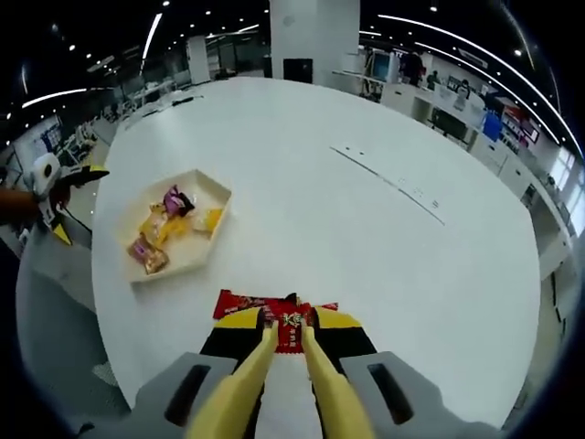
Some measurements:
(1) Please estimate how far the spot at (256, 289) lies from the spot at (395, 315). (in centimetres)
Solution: about 17 centimetres
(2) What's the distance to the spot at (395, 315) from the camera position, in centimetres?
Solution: about 19 centimetres
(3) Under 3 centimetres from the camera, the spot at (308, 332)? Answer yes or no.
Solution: no
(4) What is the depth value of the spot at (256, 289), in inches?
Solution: about 8 inches
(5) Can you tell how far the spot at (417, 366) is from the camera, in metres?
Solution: about 0.14 metres
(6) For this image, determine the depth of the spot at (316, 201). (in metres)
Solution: about 0.31 metres
